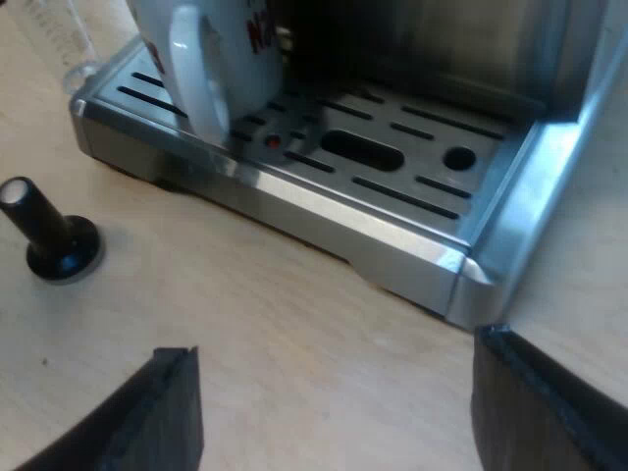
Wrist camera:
**Question:** What is the Euclidean distance between the point at x=578, y=45 and the point at x=129, y=216? Give it in cm. A rough figure will do. Number only.
**Answer:** 31

**Question:** What is the Euclidean distance between the point at x=136, y=319 and the point at x=388, y=212? Give it in cm. A rough figure will do. Number only.
**Answer:** 17

**Question:** What is the Euclidean distance between the point at x=224, y=31 and the point at x=6, y=407? Give it in cm. A rough figure will do. Number only.
**Answer:** 25

**Question:** Pick the nearer of the point at x=168, y=217 and the point at x=224, y=31.
**Answer:** point at x=224, y=31

**Question:** Answer this for the image: the point at x=388, y=212 closer to the camera than the point at x=129, y=216?
**Answer:** Yes

